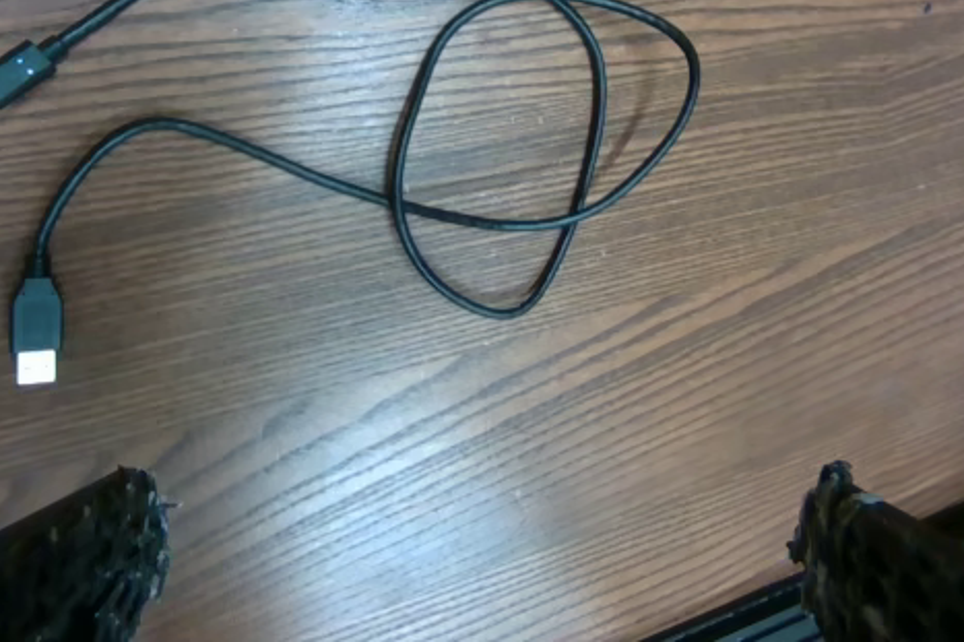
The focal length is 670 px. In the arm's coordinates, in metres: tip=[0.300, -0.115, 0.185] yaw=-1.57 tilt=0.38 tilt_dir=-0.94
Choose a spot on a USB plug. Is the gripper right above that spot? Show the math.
USB plug: at (13, 75)
Where the gripper would land: (338, 246)
Offset right in the picture ~ -0.103 m
Offset up in the picture ~ 0.065 m
Picture right, in the arm's axes = (cos(yaw), sin(yaw)) = (cos(-1.57), sin(-1.57)) = (0.001, -1.000)
Picture up, in the arm's axes = (-sin(yaw), cos(yaw)) = (1.000, 0.001)
Move = offset right * picture right + offset up * picture up = -0.103 * (0.001, -1.000) + 0.065 * (1.000, 0.001) = (0.065, 0.103) m
New position = tip + move = (0.300, -0.115) + (0.065, 0.103) = (0.365, -0.012) m
Length of the move = sqrt(0.065**2 + 0.103**2) = 0.122 m
Lined up (within 0.02 m)? 0.122 >= 0.02, so no
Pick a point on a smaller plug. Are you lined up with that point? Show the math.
Smaller plug: at (36, 310)
Where the gripper would land: (338, 246)
Offset right in the picture ~ -0.109 m
Offset up in the picture ~ -0.016 m
Picture right, in the arm's axes = (cos(yaw), sin(yaw)) = (cos(-1.57), sin(-1.57)) = (0.001, -1.000)
Picture up, in the arm's axes = (-sin(yaw), cos(yaw)) = (1.000, 0.001)
Move = offset right * picture right + offset up * picture up = -0.109 * (0.001, -1.000) + (-0.016) * (1.000, 0.001) = (-0.016, 0.109) m
New position = tip + move = (0.300, -0.115) + (-0.016, 0.109) = (0.284, -0.006) m
Length of the move = sqrt((-0.016)**2 + 0.109**2) = 0.110 m
Lined up (within 0.02 m)? 0.110 >= 0.02, so no
